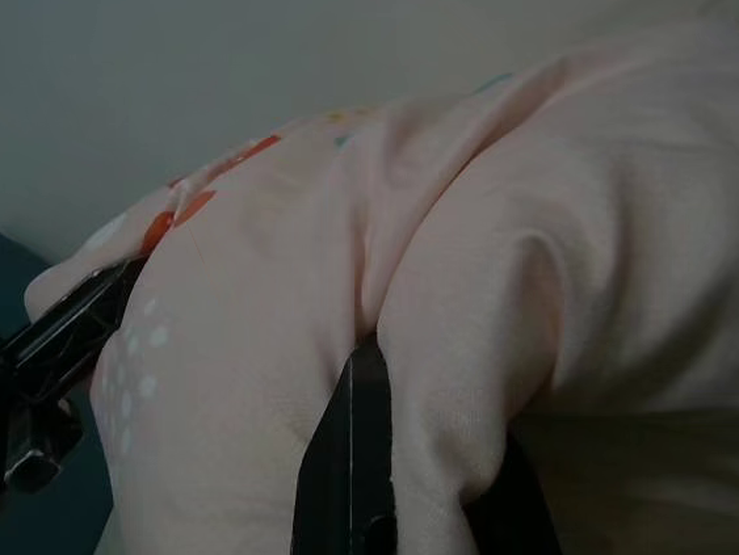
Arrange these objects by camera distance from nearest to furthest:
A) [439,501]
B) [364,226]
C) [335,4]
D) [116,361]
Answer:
[439,501], [364,226], [116,361], [335,4]

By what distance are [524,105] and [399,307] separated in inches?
2.14

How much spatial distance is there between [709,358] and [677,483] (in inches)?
1.31

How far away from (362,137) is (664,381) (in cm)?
8.6

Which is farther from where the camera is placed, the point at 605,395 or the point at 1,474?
the point at 1,474

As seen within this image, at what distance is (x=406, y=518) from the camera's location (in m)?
0.062

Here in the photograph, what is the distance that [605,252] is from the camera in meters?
0.070

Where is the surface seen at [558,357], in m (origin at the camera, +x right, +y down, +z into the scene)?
(0.024, 0.010, 0.069)

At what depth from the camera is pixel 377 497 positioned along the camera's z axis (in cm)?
6.5

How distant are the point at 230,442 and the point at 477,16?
923 millimetres

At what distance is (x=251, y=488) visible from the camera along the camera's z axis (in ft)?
0.318

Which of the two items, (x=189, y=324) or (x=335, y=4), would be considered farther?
(x=335, y=4)

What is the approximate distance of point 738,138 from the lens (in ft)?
0.259

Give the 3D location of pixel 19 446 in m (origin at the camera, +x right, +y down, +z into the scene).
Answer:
(-0.115, 0.055, 0.168)

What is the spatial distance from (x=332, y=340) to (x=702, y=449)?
65 mm

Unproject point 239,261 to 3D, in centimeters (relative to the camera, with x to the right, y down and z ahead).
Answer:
(-3.3, -0.4, 13.4)

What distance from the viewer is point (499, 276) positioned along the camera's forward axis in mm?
68

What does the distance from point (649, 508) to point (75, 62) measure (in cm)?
106.9

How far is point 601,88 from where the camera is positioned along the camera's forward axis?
10.9 centimetres

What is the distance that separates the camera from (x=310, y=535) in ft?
0.212

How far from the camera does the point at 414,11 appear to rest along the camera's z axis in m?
0.869

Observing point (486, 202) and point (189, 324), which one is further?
point (189, 324)

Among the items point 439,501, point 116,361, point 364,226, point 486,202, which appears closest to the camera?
point 439,501
